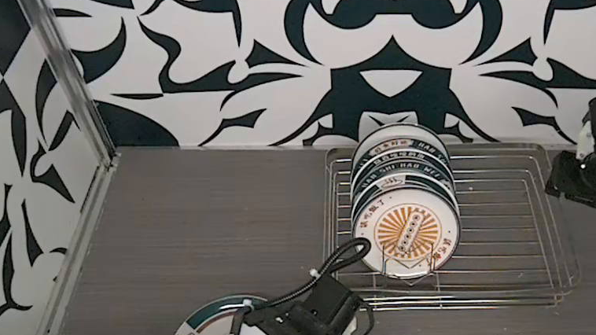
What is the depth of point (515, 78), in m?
1.159
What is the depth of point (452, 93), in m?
1.174
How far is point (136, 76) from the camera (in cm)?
114.0
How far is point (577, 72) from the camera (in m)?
1.145
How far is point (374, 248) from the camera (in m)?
1.000
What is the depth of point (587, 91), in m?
1.181
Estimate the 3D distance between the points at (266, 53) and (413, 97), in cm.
29.6
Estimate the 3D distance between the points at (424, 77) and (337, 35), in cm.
18.8
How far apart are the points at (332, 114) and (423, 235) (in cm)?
36.0
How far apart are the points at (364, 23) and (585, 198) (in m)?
0.485
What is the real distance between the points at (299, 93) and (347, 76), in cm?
10.2
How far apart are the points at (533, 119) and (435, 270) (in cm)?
42.6
